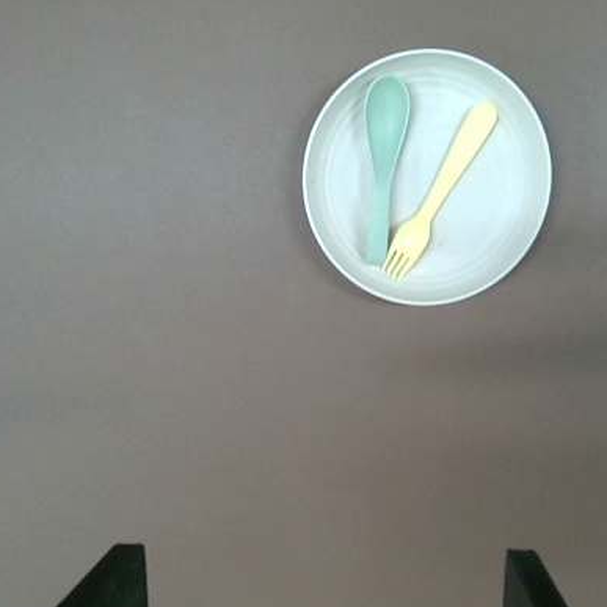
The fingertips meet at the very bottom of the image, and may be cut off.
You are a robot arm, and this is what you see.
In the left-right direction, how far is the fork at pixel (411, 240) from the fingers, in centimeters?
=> right: 4.8
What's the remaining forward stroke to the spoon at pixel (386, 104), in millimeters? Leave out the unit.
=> 336
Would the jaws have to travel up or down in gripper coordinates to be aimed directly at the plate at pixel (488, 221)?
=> up
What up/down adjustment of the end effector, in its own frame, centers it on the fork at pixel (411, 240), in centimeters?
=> up: 12.6
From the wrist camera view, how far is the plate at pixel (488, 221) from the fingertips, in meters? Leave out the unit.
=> 0.405
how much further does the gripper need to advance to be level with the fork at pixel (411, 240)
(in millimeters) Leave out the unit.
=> 358
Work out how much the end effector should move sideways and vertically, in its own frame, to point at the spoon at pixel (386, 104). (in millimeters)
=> right: 26, then up: 230
